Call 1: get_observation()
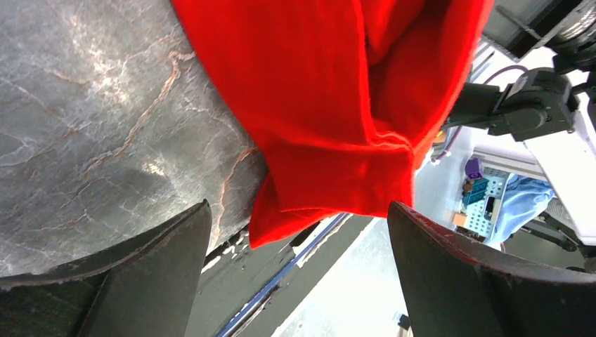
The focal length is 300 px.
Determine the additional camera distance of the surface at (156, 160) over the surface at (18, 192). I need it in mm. approximately 35 millimetres
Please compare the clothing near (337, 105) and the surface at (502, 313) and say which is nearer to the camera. the surface at (502, 313)
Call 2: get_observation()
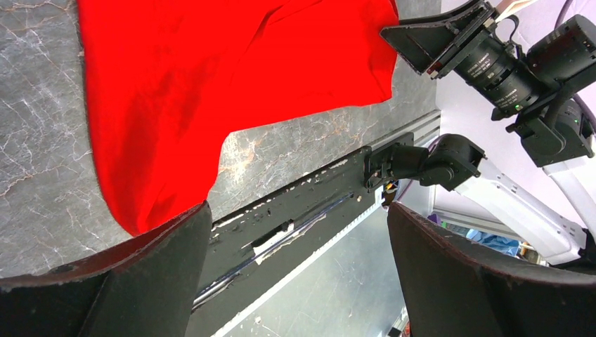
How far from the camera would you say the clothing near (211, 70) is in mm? approximately 250 millimetres
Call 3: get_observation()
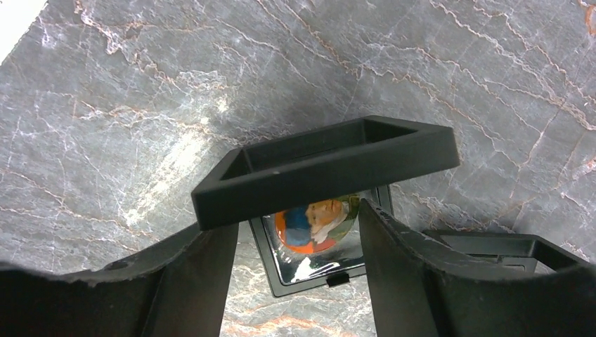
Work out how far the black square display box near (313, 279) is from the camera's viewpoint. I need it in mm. approximately 154 millimetres
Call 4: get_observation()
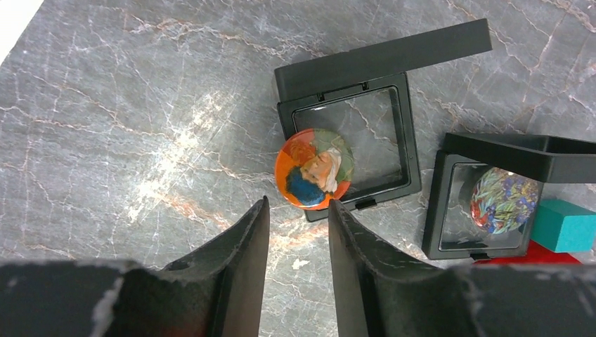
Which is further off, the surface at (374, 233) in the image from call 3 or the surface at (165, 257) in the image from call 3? the surface at (374, 233) in the image from call 3
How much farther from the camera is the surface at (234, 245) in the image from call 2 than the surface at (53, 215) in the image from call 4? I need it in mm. 161 millimetres
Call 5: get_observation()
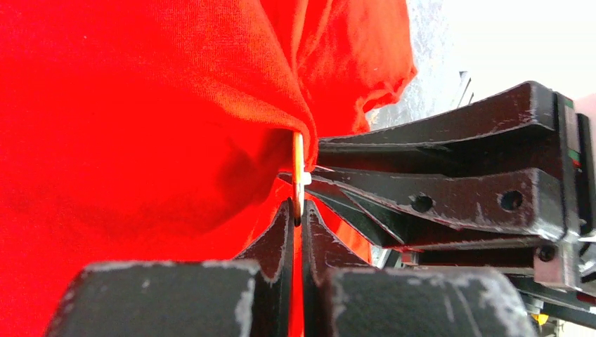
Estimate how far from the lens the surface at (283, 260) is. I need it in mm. approximately 80 millimetres
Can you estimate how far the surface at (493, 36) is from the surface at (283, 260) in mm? approximately 514 millimetres
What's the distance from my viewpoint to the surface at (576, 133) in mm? approximately 115 millimetres
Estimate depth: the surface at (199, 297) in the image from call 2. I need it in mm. approximately 296 millimetres
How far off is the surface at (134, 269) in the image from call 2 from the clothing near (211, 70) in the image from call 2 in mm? approximately 205 millimetres
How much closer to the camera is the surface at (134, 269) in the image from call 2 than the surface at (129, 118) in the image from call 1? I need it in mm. 47 millimetres
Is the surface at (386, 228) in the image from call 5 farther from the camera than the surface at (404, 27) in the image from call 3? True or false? true
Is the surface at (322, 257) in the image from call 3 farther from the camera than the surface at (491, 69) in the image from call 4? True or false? false
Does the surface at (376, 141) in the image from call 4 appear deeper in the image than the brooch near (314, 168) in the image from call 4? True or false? true
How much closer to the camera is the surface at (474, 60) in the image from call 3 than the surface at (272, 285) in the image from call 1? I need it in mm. 96 millimetres
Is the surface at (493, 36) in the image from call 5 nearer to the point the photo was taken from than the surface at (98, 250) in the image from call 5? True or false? false
